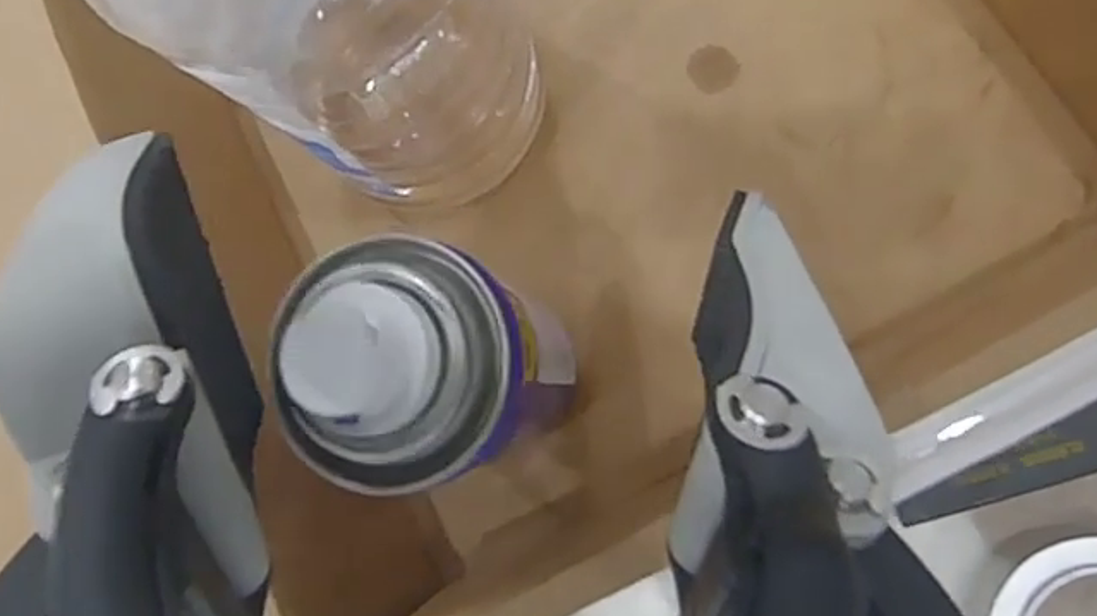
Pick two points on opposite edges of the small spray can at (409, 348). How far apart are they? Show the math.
Actual size ≈ 4.0 cm
Opposite edges: (357, 245), (470, 470)
Size in pixels = √((470 − 357)² + (470 − 245)²) = 252 px
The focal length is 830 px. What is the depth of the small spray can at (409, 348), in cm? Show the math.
Depth = focal length × actual size / size in pixels = 830 × 4.0 / 252 = 13.2 cm
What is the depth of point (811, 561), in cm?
7.7
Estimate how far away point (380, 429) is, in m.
0.124
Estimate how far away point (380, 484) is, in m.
0.130
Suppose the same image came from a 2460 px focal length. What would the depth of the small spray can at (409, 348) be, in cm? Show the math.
Depth = focal length × actual size / size in pixels = 2460 × 4.0 / 252 = 39.0 cm
